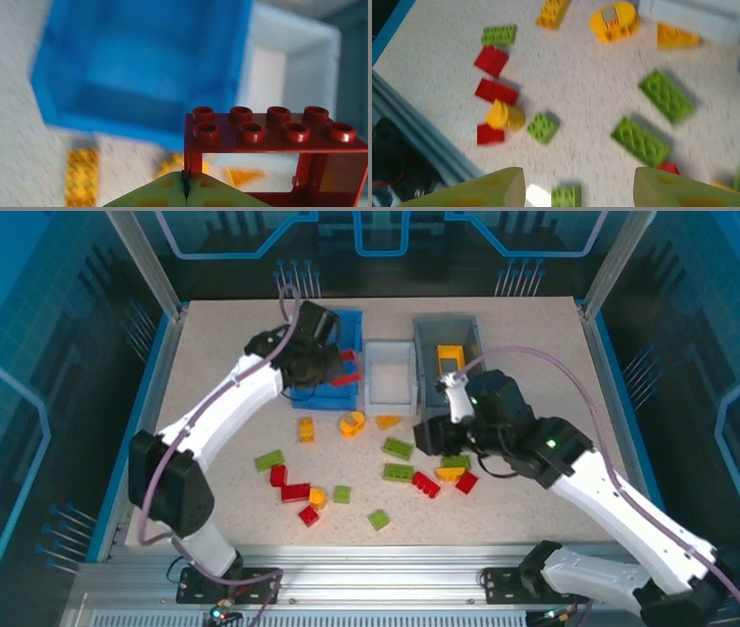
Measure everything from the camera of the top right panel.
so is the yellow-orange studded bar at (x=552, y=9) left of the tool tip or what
yep
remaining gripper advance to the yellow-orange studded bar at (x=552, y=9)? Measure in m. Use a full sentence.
Looking down the gripper's axis, the fingertips are behind the yellow-orange studded bar at (x=552, y=9) by 0.356 m.
